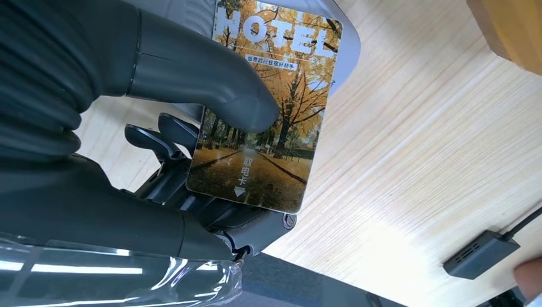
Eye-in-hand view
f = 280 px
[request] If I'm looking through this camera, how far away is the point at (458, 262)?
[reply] The point at (458, 262) sits 294 mm from the camera.
